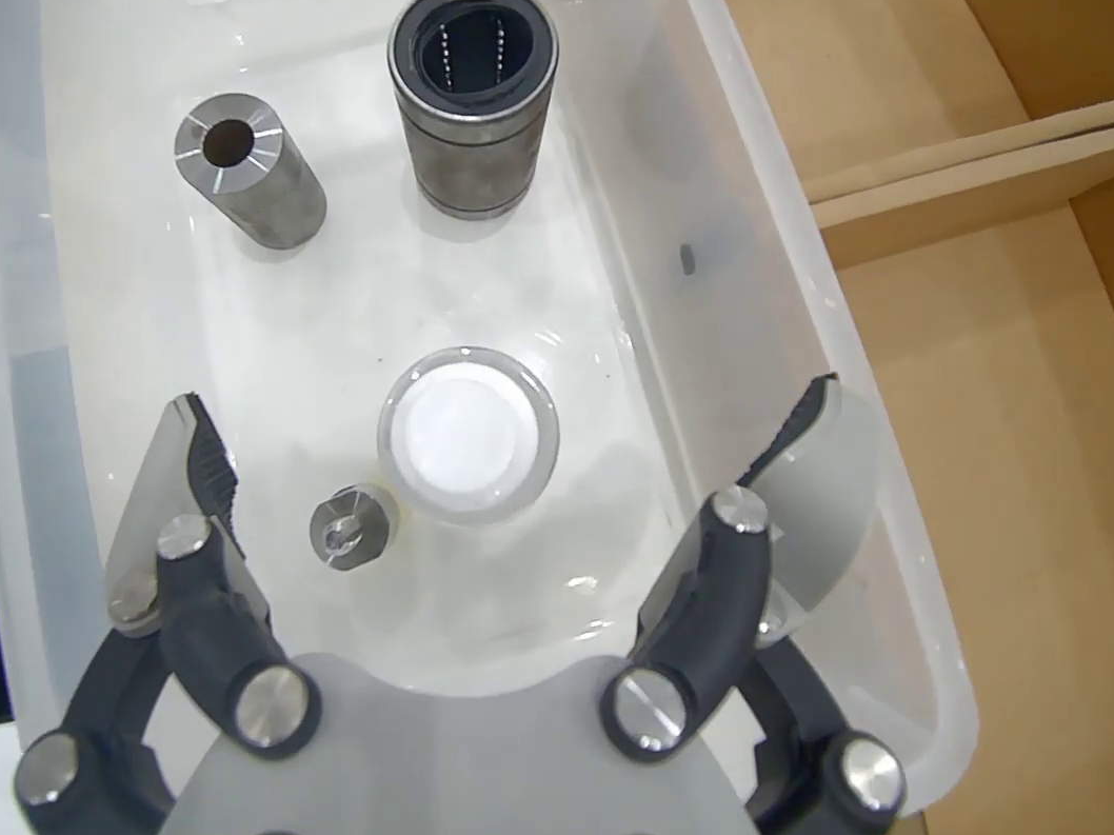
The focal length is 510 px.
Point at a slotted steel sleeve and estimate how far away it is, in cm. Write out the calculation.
Location: (250, 170)
Opposite edges: (217, 208), (289, 136)
Apparent size = √((289 − 217)² + (208 − 136)²) = 102 px
Physical size ≈ 3.4 cm
Depth = focal length × physical size ÷ apparent size = 510 × 3.4 ÷ 102 = 17.0 cm
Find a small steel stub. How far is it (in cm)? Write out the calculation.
Location: (351, 527)
Opposite edges: (337, 492), (372, 560)
Apparent size = √((372 − 337)² + (560 − 492)²) = 76 px
Physical size ≈ 2.3 cm
Depth = focal length × physical size ÷ apparent size = 510 × 2.3 ÷ 76 = 15.4 cm
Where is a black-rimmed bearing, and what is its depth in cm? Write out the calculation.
Location: (471, 110)
Opposite edges: (401, 115), (554, 78)
Apparent size = √((554 − 401)² + (115 − 78)²) = 157 px
Physical size ≈ 4.7 cm
Depth = focal length × physical size ÷ apparent size = 510 × 4.7 ÷ 157 = 15.3 cm
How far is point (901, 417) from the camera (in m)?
0.195
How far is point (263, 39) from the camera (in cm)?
21.4
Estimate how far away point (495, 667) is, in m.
0.189
